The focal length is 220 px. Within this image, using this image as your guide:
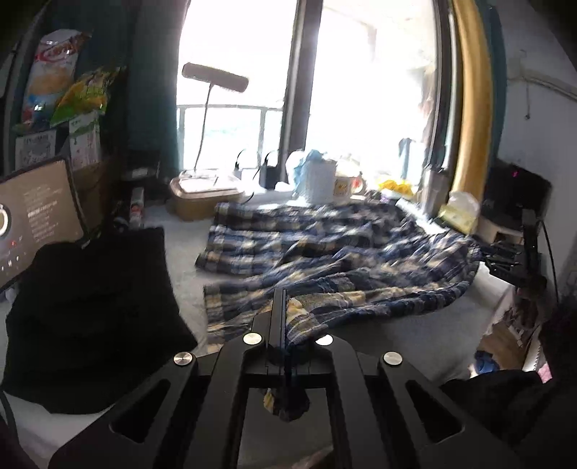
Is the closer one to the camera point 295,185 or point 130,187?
point 130,187

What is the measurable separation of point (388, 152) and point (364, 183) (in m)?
1.677

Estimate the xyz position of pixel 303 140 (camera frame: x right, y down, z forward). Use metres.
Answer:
(0.059, -0.309, 0.661)

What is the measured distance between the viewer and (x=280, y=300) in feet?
0.358

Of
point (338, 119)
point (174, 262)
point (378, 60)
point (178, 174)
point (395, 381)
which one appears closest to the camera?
point (395, 381)

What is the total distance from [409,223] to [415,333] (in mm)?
305

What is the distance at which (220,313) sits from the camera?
0.218 m

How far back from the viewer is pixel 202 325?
216 millimetres

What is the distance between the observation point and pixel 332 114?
220.1 centimetres

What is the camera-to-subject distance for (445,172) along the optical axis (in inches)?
20.31

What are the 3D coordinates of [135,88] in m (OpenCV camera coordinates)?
(-0.324, -0.324, 0.315)

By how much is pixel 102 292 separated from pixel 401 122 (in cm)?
218.8

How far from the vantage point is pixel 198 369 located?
0.065 m

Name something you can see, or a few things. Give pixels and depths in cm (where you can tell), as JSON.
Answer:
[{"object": "monitor", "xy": [32, 216]}, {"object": "tan container", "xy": [205, 194], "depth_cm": 42.9}]

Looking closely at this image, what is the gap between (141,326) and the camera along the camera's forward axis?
17.6 centimetres

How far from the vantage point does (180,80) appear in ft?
1.237

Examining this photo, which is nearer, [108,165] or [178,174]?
[108,165]

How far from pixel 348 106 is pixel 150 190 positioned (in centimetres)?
235.2
